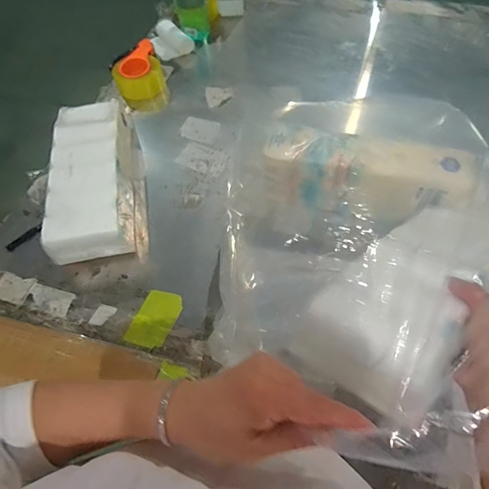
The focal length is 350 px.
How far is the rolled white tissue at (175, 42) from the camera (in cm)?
105.7
